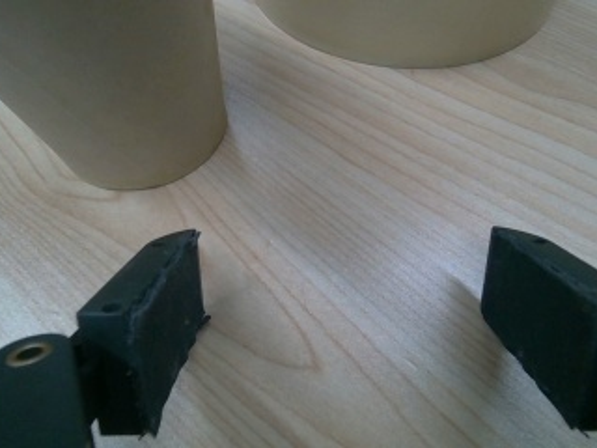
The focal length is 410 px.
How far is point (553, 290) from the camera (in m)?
0.069
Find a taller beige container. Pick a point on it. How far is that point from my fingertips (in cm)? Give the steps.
Where the fingertips would meet: pixel (338, 255), depth ≈ 11.2 cm
Taller beige container: pixel (396, 32), depth ≈ 13.6 cm
Forward = object depth - fingertip depth = 13.6 - 11.2 = 2.4 cm
Right of the fingertips ≈ 2.2 cm
Down from the fingertips ≈ -7.3 cm
Straight-line distance = sqrt(forward^2 + right^2 + down^2) = sqrt(2.4^2 + 2.2^2 + (-7.3)^2) = 8.0 cm
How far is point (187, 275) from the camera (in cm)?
8.3
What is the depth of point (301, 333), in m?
0.101
